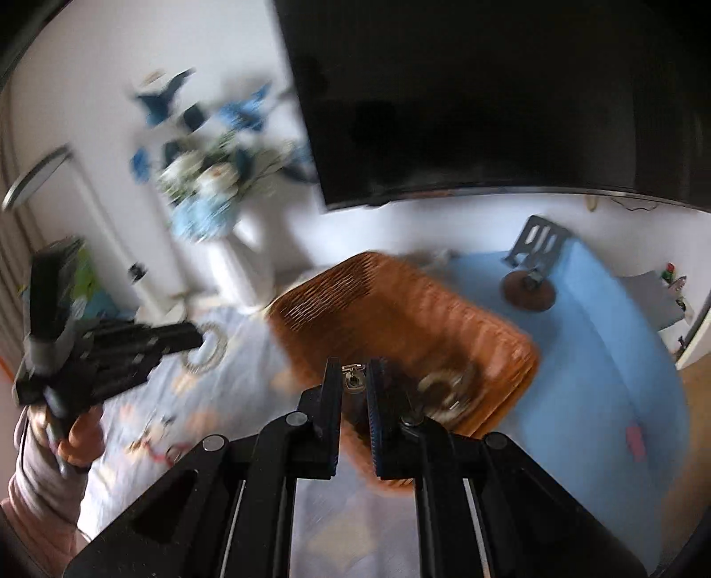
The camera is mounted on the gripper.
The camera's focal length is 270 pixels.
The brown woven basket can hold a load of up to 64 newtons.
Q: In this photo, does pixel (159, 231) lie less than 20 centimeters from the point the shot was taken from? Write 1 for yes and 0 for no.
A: 0
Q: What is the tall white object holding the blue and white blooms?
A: It is a white vase with a bunch of flowers in it.
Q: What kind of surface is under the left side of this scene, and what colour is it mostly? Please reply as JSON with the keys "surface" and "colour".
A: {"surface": "patterned cloth", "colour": "pale grey"}
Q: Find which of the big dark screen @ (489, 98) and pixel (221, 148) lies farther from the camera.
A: The more distant is pixel (221, 148).
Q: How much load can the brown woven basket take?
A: The brown woven basket can take up to 64 newtons.
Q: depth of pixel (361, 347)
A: Somewhere near 33.6 centimeters.
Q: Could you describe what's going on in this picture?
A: A brown woven basket with a few things inside sits in the middle of an indoor scene, with dark gripper jaws reaching in from the bottom. On the left, a hand holds another dark gripper near a pale ring, with a lamp and a vase of flowers behind it. A large dark screen hangs over the back, and a blue surface curves around the right.
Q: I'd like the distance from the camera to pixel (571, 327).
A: Somewhere near 28.9 centimeters.
